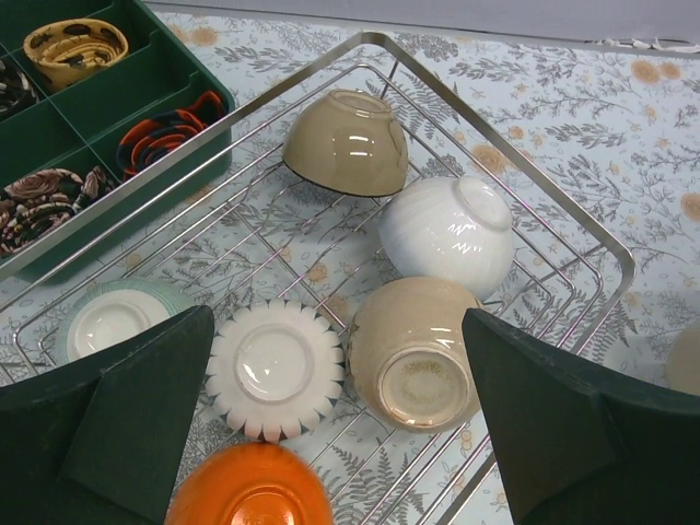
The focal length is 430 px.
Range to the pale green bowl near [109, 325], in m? 0.293
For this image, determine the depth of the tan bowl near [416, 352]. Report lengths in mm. 272
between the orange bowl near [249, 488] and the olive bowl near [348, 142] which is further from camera olive bowl
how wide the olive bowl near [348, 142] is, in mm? 99
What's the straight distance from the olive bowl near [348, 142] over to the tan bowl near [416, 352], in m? 0.167
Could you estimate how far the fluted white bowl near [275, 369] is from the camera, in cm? 30.1
